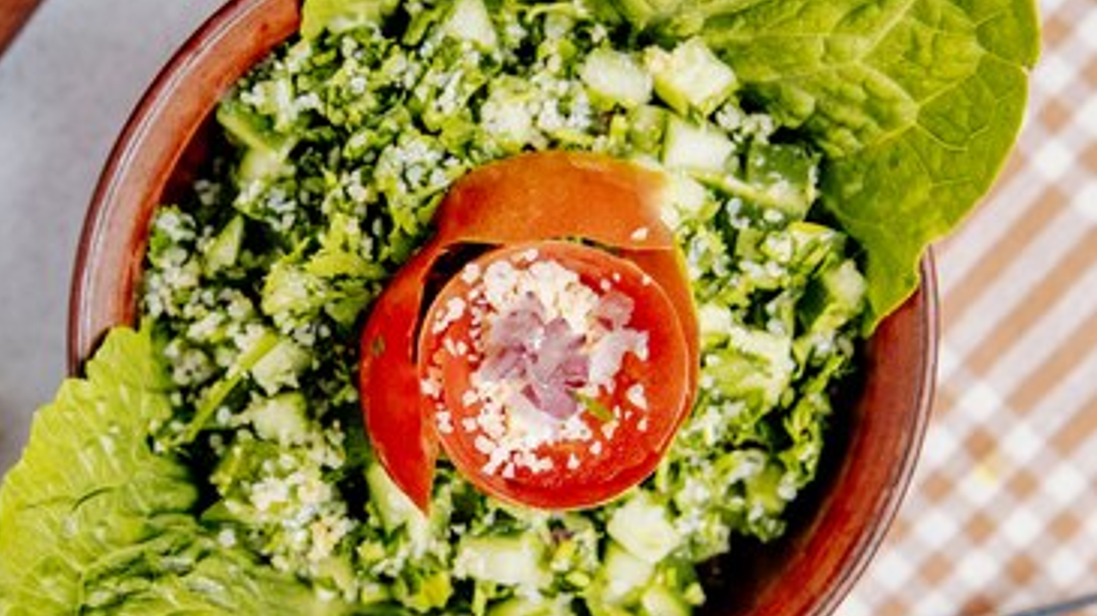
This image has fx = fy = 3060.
Tell me how far it is between the ceramic bowl at pixel (749,572) and the surface at (199,464). Use a full sentence. The vector from the ceramic bowl at pixel (749,572) to the surface at (199,464) has a length of 110 mm.
How far into the scene is the surface at (861,121), counting from the camera? Use a full sentence. The surface at (861,121) appears at a camera distance of 579 mm.
Estimate depth: the ceramic bowl. Use a full sentence. The camera is separated from the ceramic bowl by 598 mm.
What's the range from the camera to the surface at (199,464)? Use a full sentence. From the lens, the surface at (199,464) is about 604 mm away.
Estimate the distance between the camera and the surface at (815,58). Use a full sentence. The z-distance from the camera to the surface at (815,58) is 575 mm.
